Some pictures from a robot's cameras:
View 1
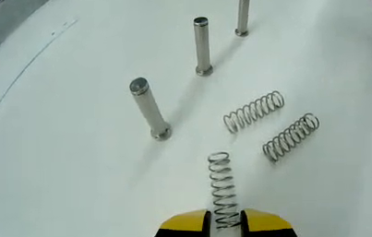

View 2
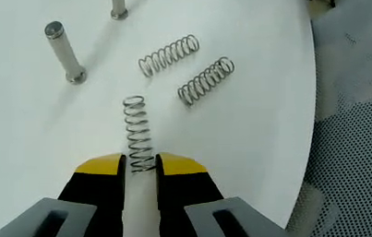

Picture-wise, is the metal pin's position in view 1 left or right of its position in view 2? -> Right
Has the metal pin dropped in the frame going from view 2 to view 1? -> Yes
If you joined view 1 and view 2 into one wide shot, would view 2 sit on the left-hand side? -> No
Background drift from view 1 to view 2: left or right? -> Left
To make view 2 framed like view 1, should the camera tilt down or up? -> Up
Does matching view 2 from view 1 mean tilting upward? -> No
